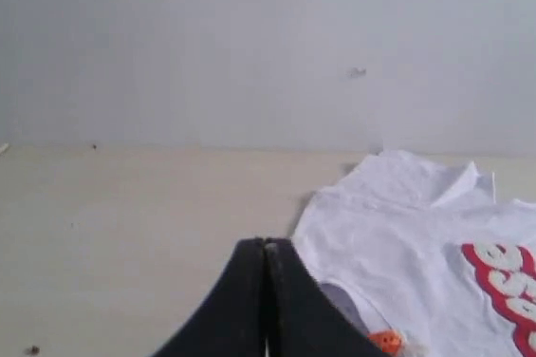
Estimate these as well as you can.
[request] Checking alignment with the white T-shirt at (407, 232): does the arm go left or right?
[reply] right
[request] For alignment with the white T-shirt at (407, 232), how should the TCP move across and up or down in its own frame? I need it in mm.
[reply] right 165mm, down 201mm
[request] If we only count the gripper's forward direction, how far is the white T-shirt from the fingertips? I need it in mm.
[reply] 360mm
